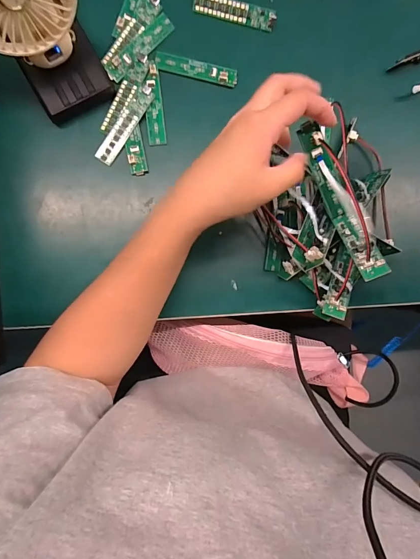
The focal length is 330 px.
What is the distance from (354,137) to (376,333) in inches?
12.32

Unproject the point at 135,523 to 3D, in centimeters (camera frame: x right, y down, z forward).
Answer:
(-4.2, 13.7, 18.6)

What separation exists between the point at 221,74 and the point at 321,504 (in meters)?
0.382

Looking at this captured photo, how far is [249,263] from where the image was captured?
34.3 centimetres

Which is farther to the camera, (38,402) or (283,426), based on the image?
(283,426)

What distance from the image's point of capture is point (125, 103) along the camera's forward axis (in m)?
0.328

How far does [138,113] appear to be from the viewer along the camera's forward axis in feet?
1.080

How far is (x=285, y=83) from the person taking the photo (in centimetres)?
24.5

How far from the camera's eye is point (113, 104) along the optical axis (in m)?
0.329

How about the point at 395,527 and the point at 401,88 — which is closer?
the point at 395,527

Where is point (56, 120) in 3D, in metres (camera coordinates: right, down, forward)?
(-0.149, -0.155, 0.322)

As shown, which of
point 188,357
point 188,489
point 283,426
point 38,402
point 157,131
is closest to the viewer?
point 188,489

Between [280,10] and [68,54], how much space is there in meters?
0.222

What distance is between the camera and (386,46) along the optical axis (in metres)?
0.358

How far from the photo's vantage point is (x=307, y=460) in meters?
0.252

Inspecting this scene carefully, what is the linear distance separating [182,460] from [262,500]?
0.059m

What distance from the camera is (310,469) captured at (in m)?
0.244

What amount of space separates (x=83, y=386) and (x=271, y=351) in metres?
0.202

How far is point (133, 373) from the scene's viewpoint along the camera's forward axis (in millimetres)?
532

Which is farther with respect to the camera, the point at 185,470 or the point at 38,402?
the point at 38,402

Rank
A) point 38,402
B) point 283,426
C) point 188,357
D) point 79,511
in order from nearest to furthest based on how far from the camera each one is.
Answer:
point 79,511, point 38,402, point 283,426, point 188,357

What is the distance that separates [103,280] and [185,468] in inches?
6.08

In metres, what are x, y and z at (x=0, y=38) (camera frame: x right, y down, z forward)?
(-0.160, -0.184, 0.255)
